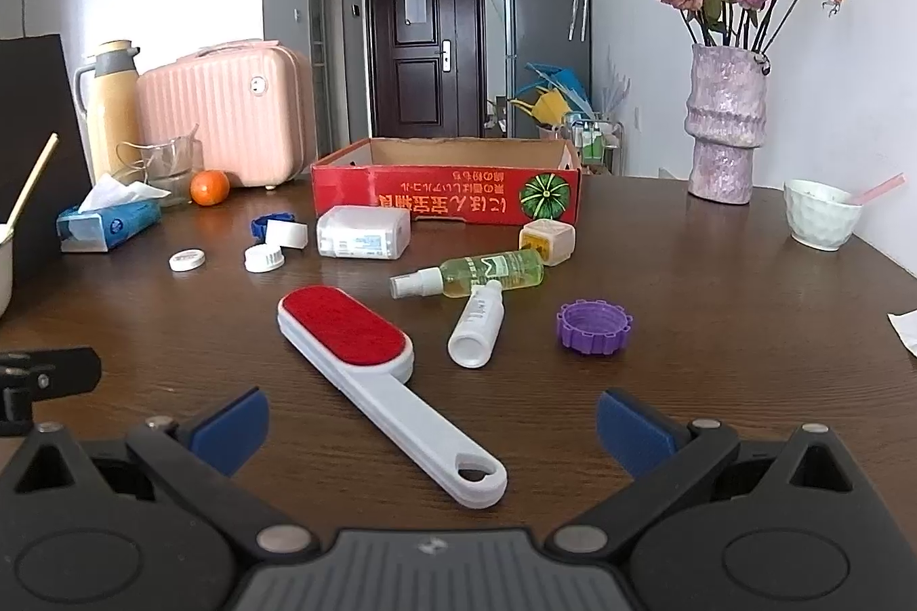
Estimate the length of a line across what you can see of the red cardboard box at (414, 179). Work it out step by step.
Physical size ≈ 31.8 cm
Edge pixels: (311, 178), (580, 183)
Size in pixels = sqrt((580 - 311)^2 + (183 - 178)^2) = 269 px
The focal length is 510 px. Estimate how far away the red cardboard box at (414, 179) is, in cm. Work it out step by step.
Distance = focal length * physical size / size in pixels = 510 * 31.8 / 269 = 60.3 cm
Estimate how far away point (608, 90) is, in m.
2.415
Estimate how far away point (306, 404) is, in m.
0.293
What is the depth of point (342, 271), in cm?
47.3
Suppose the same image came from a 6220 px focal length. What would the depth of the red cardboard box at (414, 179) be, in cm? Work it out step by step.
Distance = focal length * physical size / size in pixels = 6220 * 31.8 / 269 = 735.3 cm
